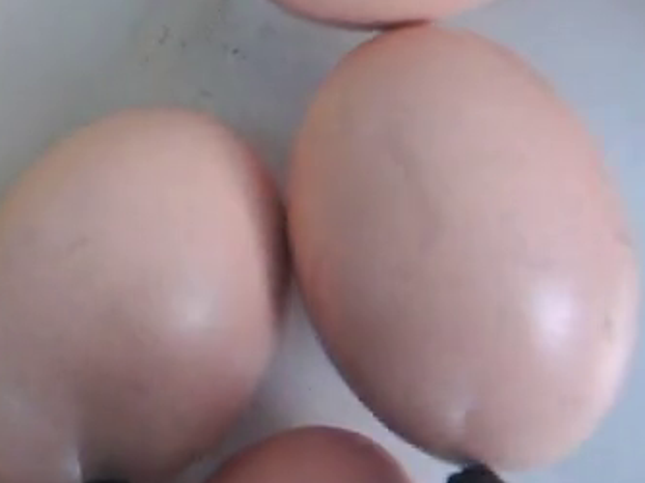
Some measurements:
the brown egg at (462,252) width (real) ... 0.04 meters
